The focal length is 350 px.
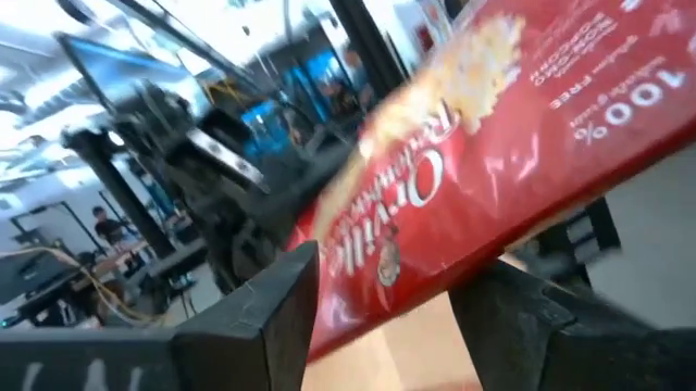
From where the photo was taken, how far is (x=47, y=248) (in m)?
3.893

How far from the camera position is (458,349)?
0.351 m

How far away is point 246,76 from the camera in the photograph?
387.5cm

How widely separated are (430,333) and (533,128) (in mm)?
363

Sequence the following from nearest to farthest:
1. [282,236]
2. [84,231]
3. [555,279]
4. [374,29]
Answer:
[282,236]
[555,279]
[374,29]
[84,231]

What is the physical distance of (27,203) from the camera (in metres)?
4.178

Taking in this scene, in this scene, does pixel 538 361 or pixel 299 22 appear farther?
pixel 299 22

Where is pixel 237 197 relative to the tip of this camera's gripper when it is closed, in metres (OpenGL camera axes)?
(-0.078, 0.020, -0.100)

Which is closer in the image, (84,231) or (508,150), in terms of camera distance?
(508,150)

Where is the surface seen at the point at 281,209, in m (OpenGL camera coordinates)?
(-0.037, -0.005, -0.188)

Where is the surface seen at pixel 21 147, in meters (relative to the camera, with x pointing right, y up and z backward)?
(-3.827, 0.607, -4.047)

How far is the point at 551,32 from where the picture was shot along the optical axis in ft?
0.251

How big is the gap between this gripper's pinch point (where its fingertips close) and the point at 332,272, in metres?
0.019

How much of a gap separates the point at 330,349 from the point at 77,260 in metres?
5.101

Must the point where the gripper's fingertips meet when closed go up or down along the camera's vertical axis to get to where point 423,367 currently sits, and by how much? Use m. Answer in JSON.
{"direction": "down", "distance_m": 0.151}

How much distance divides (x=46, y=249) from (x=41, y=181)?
0.954 metres

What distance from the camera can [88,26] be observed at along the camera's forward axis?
3.391 meters

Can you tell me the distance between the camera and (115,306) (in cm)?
403.2

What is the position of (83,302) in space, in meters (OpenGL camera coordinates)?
(-2.992, -1.156, -3.895)

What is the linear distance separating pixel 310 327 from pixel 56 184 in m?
5.595

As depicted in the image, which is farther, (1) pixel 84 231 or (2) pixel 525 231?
(1) pixel 84 231

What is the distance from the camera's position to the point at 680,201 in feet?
5.046

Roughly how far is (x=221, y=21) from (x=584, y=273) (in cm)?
424.2

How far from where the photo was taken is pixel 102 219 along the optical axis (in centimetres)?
452.9

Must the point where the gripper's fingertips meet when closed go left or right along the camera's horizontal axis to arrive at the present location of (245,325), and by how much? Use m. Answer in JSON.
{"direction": "left", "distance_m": 0.028}

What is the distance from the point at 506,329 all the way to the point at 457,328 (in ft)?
1.107

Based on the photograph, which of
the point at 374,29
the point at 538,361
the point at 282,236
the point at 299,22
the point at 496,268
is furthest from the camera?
the point at 299,22
